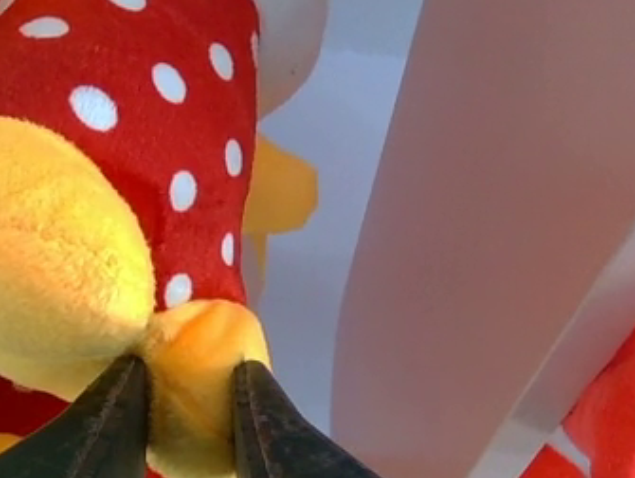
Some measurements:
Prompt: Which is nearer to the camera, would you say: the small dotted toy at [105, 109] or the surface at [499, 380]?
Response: small dotted toy at [105, 109]

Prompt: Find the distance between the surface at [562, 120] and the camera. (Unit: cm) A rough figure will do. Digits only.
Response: 19

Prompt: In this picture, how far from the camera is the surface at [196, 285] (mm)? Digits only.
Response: 130

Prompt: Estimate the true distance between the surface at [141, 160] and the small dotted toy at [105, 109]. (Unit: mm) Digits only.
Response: 10

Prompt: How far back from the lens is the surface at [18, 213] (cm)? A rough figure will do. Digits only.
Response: 10

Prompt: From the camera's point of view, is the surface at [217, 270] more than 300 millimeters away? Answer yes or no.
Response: no

